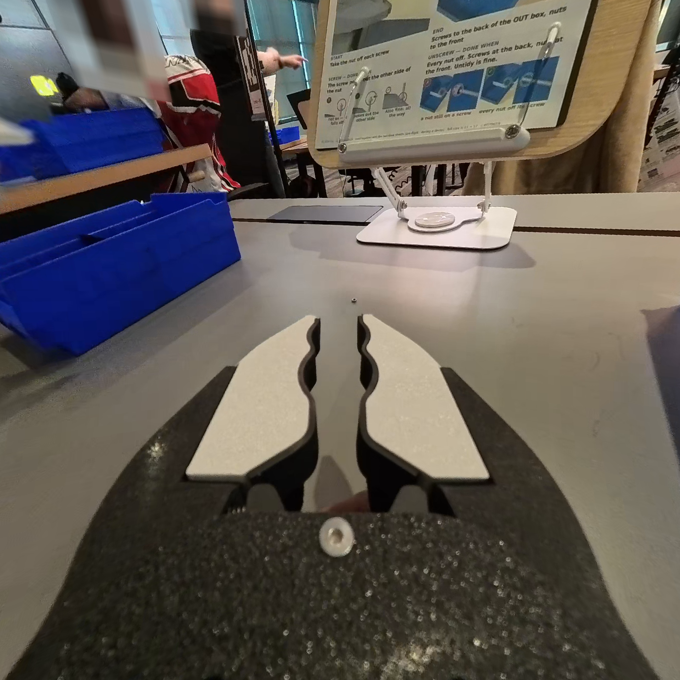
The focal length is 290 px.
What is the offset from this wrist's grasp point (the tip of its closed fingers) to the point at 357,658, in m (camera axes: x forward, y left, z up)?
(-0.106, -0.003, -0.052)

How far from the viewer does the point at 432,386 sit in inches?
3.41

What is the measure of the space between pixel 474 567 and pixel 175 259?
448 millimetres

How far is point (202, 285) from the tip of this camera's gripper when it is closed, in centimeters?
36.1

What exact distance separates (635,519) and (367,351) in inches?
6.45

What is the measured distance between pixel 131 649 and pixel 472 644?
4.6 centimetres

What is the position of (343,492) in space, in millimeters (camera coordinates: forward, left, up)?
(171, -2, -91)

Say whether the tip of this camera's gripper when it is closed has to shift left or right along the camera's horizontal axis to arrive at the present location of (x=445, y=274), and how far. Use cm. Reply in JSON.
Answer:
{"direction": "right", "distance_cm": 12.9}

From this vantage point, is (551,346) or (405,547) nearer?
(405,547)

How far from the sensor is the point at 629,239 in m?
0.343

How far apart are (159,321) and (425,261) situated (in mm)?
356

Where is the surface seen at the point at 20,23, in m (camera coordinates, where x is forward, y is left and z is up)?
(2.474, 2.769, 2.747)

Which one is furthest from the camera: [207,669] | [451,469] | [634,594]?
[634,594]

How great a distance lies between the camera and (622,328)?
0.237 m

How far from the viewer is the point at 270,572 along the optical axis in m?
0.045

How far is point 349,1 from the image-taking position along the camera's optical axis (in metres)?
0.349

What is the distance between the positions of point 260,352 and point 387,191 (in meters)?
0.444

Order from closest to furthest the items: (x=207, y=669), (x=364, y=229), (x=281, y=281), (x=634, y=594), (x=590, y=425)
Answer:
(x=207, y=669) → (x=634, y=594) → (x=590, y=425) → (x=281, y=281) → (x=364, y=229)

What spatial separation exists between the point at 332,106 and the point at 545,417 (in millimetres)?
435

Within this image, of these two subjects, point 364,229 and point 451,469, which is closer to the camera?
point 451,469

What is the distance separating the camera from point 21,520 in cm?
18.8

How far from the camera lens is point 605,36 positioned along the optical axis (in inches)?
9.76

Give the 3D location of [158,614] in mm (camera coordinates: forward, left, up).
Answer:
(41, 26, -39)

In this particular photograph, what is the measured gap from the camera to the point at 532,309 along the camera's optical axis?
0.893 ft

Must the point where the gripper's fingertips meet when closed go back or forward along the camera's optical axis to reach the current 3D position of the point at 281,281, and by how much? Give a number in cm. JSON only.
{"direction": "forward", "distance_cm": 25.6}

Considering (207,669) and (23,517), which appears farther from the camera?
(23,517)

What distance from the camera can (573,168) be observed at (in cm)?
131.2
